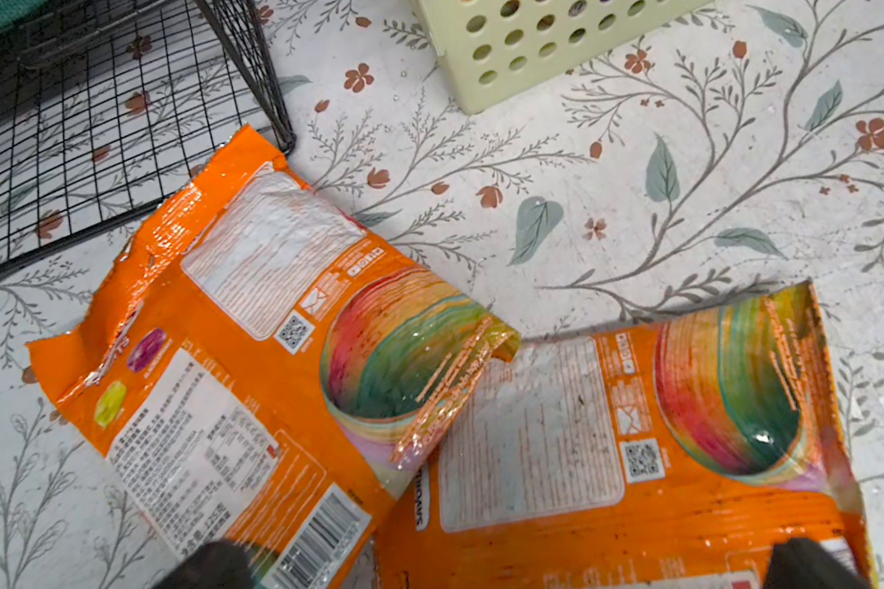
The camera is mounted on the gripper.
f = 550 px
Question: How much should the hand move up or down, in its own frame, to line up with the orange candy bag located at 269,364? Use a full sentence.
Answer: The up/down offset of the orange candy bag located at 269,364 from the tool axis, in gripper coordinates, is 36 millimeters down.

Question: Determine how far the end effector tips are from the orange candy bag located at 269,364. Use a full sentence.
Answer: Measured from the fingertips, the orange candy bag located at 269,364 is 136 millimeters away.

